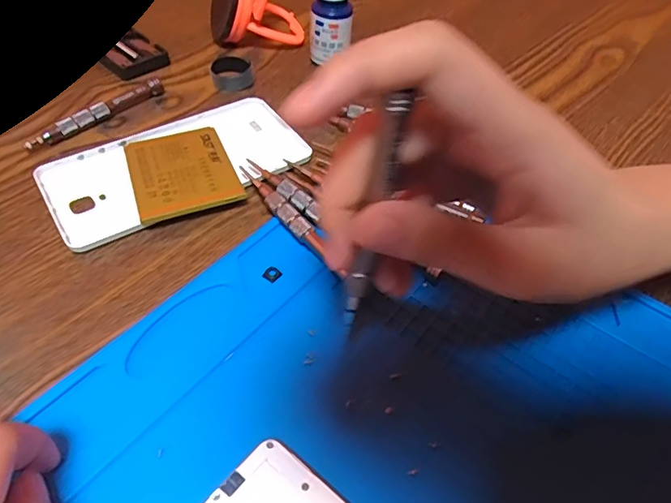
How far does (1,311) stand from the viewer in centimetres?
22.0

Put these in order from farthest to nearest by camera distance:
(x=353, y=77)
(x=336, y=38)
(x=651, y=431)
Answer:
(x=336, y=38) > (x=651, y=431) > (x=353, y=77)

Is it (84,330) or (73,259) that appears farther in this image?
(73,259)

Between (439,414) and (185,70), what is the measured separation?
300mm

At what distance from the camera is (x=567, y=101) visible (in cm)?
36.6

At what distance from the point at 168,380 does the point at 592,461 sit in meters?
0.172

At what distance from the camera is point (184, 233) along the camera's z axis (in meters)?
0.257

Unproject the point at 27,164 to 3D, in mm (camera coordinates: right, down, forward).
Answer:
(-178, -51, 283)

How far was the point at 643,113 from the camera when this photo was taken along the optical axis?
363mm

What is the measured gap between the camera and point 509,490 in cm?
18.2

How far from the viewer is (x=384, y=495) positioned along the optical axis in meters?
0.176

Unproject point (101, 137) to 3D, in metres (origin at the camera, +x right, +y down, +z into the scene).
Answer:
(-0.146, -0.071, 0.304)

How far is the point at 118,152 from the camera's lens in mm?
290

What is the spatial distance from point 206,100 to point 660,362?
0.307 m

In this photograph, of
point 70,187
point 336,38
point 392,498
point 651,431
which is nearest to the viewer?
point 392,498

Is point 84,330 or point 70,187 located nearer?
point 84,330

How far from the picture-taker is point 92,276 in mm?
234

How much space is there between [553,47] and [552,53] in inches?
0.42

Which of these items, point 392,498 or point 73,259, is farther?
point 73,259

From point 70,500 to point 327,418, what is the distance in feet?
0.308

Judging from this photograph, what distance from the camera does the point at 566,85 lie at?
0.376m

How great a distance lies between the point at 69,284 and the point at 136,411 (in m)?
0.079

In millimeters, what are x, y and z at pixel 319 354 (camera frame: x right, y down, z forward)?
(-7, 45, 210)
